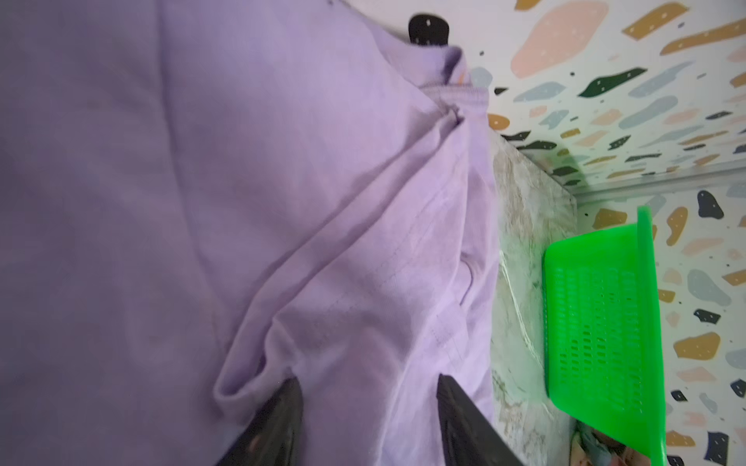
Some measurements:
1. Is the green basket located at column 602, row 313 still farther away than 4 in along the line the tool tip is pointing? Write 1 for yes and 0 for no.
1
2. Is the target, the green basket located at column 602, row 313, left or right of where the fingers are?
Right.
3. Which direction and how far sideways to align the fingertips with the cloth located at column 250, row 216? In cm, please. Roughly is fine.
4 cm to the left.
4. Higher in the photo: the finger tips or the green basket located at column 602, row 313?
The green basket located at column 602, row 313.
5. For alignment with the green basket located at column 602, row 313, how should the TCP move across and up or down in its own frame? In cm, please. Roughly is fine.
25 cm to the right and 10 cm down.
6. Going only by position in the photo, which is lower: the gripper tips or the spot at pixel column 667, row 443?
The spot at pixel column 667, row 443.
